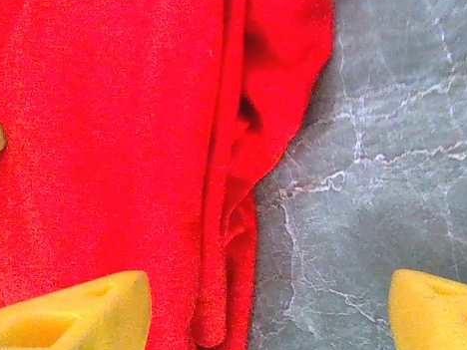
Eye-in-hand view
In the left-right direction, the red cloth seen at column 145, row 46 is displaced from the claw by 4.6 cm to the left.
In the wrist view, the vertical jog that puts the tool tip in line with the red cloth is 4.1 cm up.
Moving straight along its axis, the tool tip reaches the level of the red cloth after 7.7 cm.
